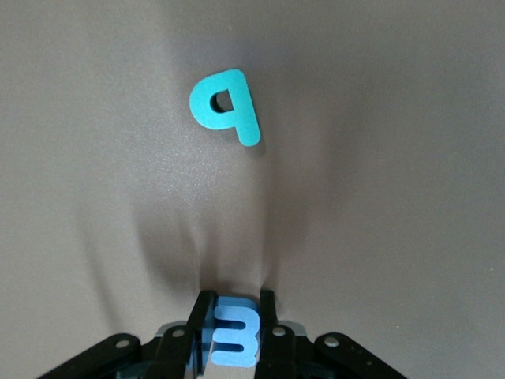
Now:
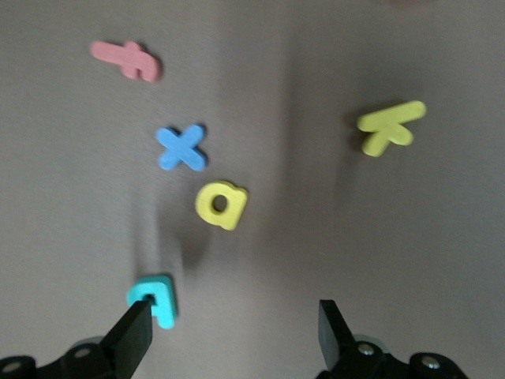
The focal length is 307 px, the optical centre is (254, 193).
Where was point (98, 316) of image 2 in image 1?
[154, 148]
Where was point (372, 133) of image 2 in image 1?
out of view
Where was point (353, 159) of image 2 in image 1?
out of view
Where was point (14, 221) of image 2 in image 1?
[14, 14]
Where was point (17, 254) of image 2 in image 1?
[30, 70]
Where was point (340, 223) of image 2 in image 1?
out of view
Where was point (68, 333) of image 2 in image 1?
[117, 183]
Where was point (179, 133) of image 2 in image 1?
out of view
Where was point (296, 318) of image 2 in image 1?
[438, 101]
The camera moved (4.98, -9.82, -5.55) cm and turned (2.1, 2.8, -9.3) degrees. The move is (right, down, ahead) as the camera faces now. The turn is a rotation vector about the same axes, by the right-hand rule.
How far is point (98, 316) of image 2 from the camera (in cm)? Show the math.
Same point in image 1: (154, 148)
Lens distortion: small
Corrected for the turn = (154, 148) rotated by (-2.1, -2.8, 9.3) degrees = (146, 142)
Disparity in y = 142 - 316 = -174 px
Pixels from centre = 142 - 193 = -51 px
Depth = (focal length × move down - pixels from centre × move ahead) / disparity = (307 × (-9.82) - (-51) × (-5.55)) / (-174) = (-3014.74 - 283.05) / (-174) = -3297.79 / (-174) = 19.0 cm
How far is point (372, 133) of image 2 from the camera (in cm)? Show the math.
Same point in image 1: out of view, so can't triangulate
Depth ≈ 16.3 cm
